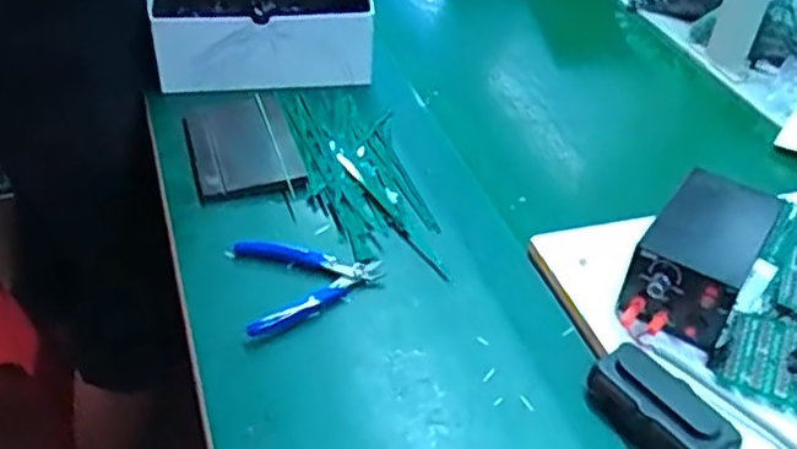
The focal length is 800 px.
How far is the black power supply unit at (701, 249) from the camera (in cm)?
65.1
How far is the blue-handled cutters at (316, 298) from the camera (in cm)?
67.9
